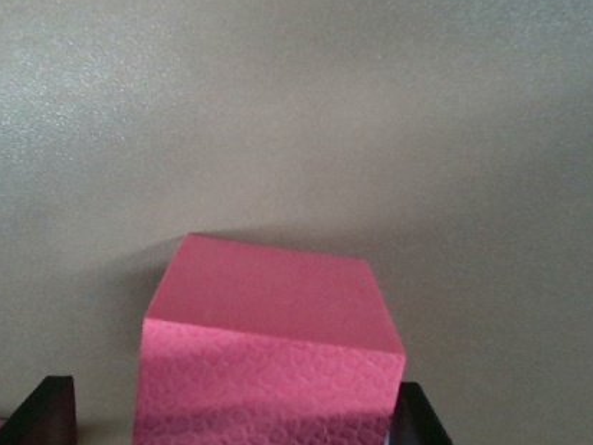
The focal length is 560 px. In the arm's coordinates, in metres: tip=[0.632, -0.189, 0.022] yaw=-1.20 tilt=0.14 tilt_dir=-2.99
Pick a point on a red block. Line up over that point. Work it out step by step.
Red block: pixel (264, 411)
Going straight down, the gripper lands at: (232, 411)
Gap right in the image ~ 0.011 m
Gap up in the image ~ 0.023 m
Image right, in the arm's axes = (cos(yaw), sin(yaw)) = (cos(-1.20), sin(-1.20)) = (0.362, -0.932)
Image up, in the arm's axes = (-sin(yaw), cos(yaw)) = (0.932, 0.362)
Move = gap right * image right + gap up * image up = 0.011 * (0.362, -0.932) + 0.023 * (0.932, 0.362) = (0.025, -0.002) m
Goal = tip + move = (0.632, -0.189) + (0.025, -0.002) = (0.657, -0.191) m
Distance to move = sqrt(0.025**2 + (-0.002)**2) = 0.025 m
Lined up to begin with (within 0.02 m)? 0.025 >= 0.02, so no
